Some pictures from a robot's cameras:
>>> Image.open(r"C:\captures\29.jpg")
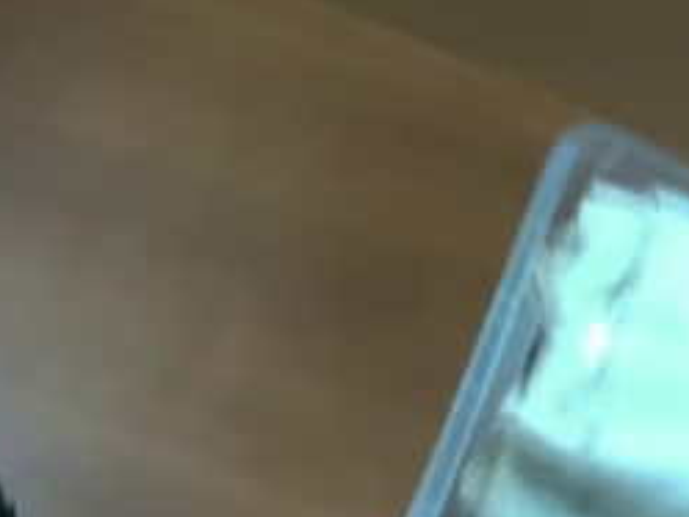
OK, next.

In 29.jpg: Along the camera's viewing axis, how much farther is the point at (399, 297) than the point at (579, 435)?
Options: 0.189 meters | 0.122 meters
0.189 meters
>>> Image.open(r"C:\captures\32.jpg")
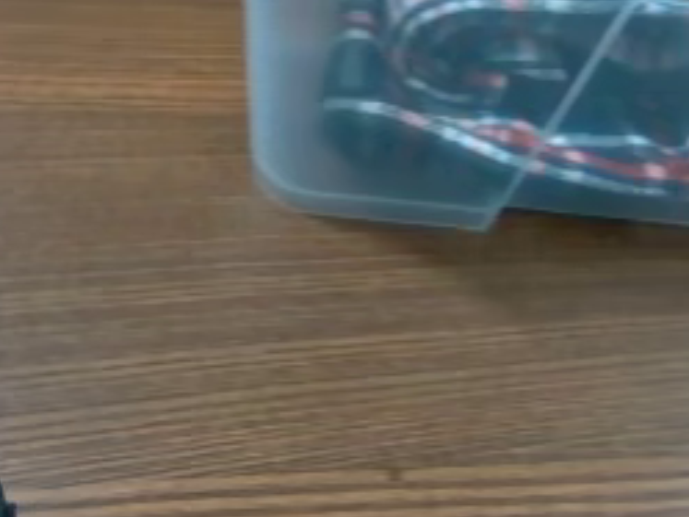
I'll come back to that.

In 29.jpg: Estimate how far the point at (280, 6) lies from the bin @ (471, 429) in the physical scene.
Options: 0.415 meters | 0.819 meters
0.415 meters
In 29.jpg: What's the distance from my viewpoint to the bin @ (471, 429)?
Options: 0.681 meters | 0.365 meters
0.365 meters
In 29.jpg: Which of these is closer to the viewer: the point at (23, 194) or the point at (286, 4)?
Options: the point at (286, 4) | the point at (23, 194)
the point at (23, 194)
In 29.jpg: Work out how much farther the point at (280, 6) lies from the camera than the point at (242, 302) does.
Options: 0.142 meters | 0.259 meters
0.142 meters
